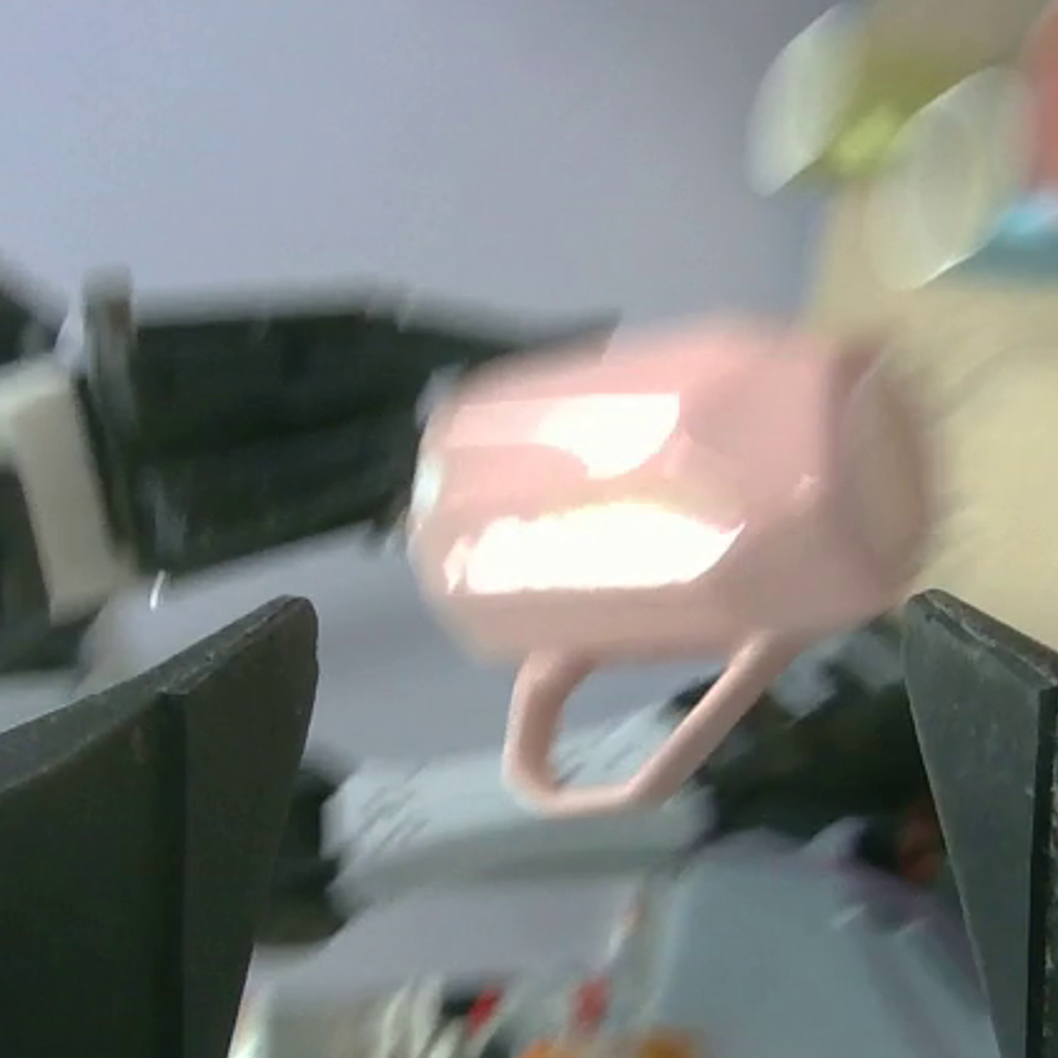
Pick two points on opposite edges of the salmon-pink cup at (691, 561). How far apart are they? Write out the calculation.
Real size ≈ 11.9 cm
Opposite edges: (438, 606), (929, 519)
Size in pixels = √((929 - 438)² + (606 - 519)²) = 499 px
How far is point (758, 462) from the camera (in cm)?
20.3
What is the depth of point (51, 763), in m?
0.084
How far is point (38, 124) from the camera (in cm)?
62.8
